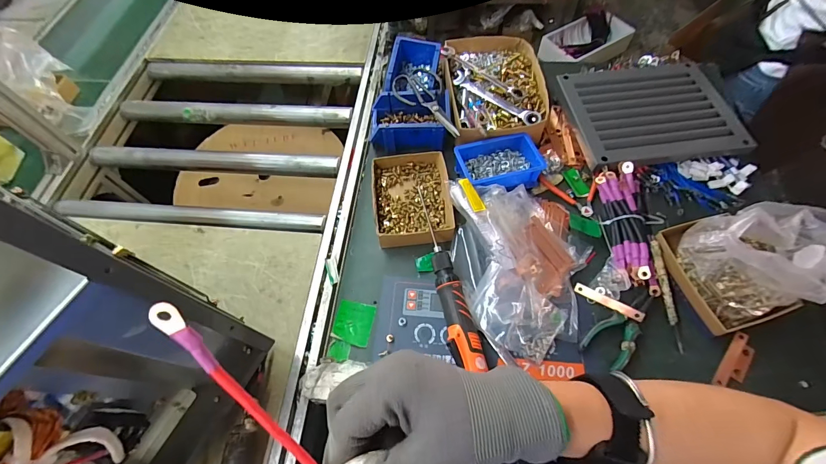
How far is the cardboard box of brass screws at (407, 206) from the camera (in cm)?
68.2
